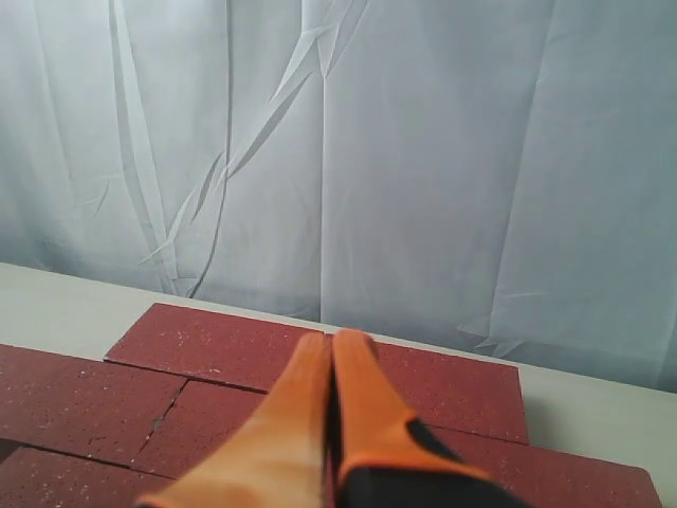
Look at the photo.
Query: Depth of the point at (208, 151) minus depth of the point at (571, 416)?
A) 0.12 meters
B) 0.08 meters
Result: A
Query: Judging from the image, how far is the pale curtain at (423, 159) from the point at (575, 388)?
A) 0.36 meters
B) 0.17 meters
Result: A
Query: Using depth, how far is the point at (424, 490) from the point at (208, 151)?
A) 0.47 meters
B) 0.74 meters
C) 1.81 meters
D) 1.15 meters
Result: B
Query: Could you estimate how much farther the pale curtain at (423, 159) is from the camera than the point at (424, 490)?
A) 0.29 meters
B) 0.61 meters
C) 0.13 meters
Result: B
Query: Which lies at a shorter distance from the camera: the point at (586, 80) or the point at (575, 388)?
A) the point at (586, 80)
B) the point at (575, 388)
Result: A
